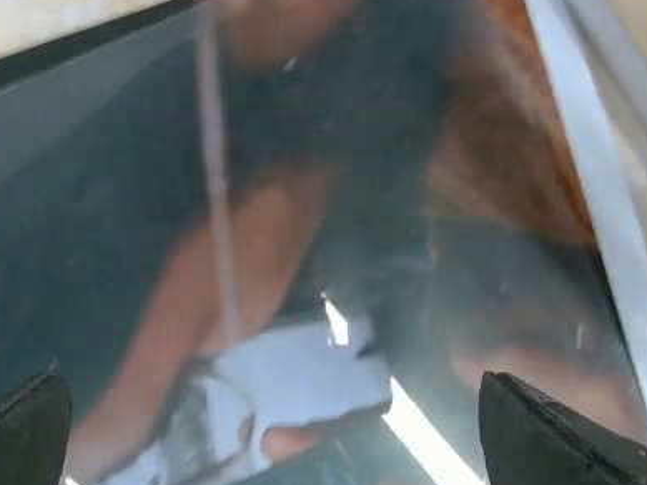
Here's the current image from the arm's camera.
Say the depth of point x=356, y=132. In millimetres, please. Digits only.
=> 259
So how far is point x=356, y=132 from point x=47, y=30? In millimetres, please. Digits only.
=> 116
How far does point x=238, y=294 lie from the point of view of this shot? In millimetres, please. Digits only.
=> 253
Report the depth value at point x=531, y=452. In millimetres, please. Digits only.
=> 119
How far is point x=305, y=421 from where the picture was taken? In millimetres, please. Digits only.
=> 254
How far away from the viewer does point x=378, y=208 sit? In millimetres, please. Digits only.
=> 259
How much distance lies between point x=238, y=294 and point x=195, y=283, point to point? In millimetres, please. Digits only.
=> 16
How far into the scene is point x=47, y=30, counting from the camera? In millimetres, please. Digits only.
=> 255
